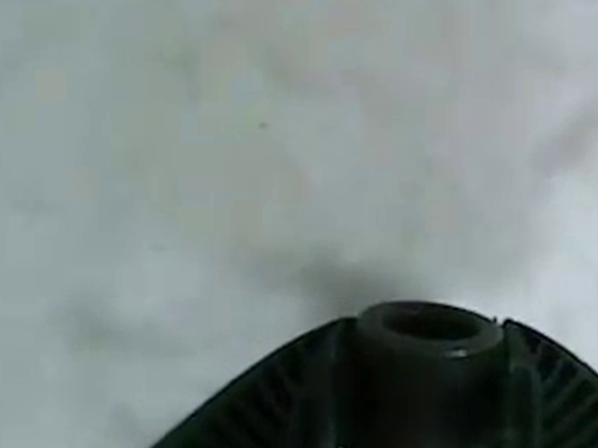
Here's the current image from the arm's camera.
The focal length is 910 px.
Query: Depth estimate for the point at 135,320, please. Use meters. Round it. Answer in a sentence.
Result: The point at 135,320 is at a depth of 0.14 meters.
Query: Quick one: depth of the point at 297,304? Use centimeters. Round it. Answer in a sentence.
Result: Along the camera's viewing axis, the point at 297,304 is 14 centimeters out.
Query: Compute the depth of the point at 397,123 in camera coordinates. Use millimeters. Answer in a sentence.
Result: The z-distance from the camera to the point at 397,123 is 131 millimeters.
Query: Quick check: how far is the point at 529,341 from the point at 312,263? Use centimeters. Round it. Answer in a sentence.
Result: The 3D distance between the point at 529,341 and the point at 312,263 comes to 3 centimeters.
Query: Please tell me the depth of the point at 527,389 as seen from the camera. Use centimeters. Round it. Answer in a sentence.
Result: The point at 527,389 lies at roughly 11 centimeters from the camera.
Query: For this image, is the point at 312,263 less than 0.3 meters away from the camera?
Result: yep
